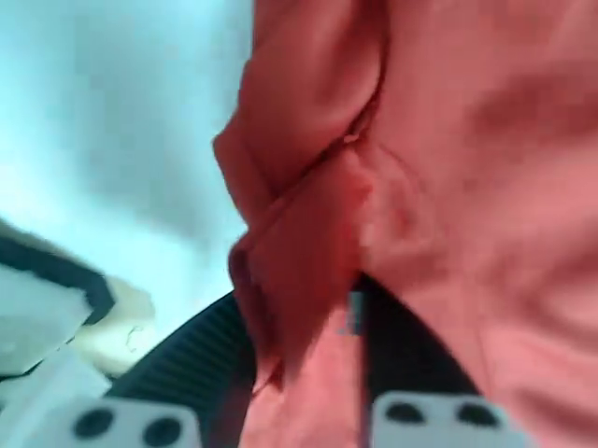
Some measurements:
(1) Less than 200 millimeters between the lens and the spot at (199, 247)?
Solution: yes
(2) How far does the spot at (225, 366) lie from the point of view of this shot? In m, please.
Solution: approximately 0.093 meters
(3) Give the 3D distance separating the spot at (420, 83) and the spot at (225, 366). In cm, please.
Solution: approximately 7.9 centimeters
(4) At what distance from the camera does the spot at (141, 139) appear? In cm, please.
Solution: approximately 11.6 centimeters
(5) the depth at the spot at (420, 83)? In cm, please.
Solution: approximately 10.2 centimeters
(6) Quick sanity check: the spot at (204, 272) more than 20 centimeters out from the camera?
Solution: no
